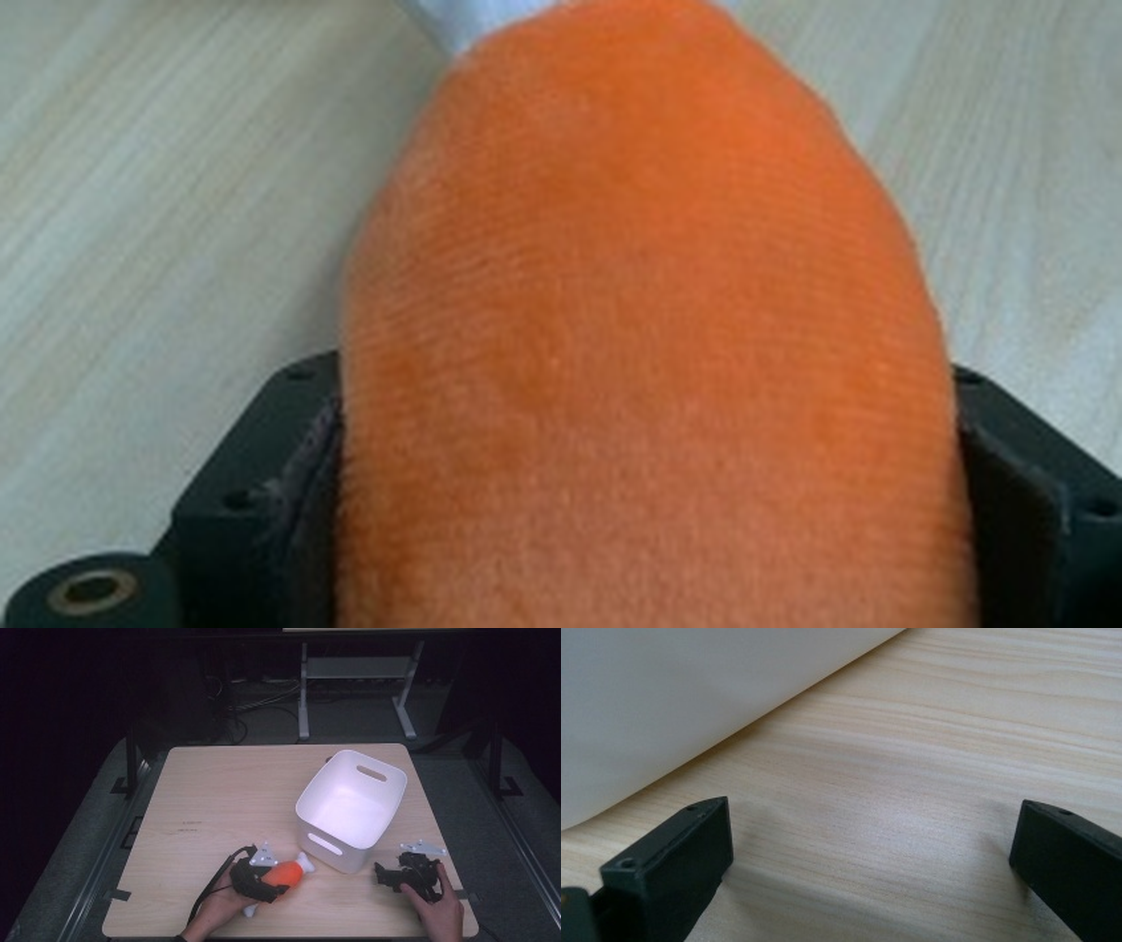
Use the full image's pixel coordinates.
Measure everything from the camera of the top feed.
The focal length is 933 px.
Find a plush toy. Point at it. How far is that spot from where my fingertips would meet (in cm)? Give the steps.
Where the fingertips would meet: at (619, 419), depth: about 11.4 cm
Plush toy: at (639, 275), depth: about 7.2 cm
Forward = object depth - fingertip depth = 7.2 - 11.4 = -4.2 cm
Right of the fingertips: about -0.2 cm
Down from the fingertips: about -1.4 cm
Total distance = sqrt(forward^2 + right^2 + down^2) = sqrt((-4.2)^2 + (-0.2)^2 + (-1.4)^2) = 4.4 cm
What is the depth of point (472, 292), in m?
0.075
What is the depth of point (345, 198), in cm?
14.3
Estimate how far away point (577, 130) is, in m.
0.079
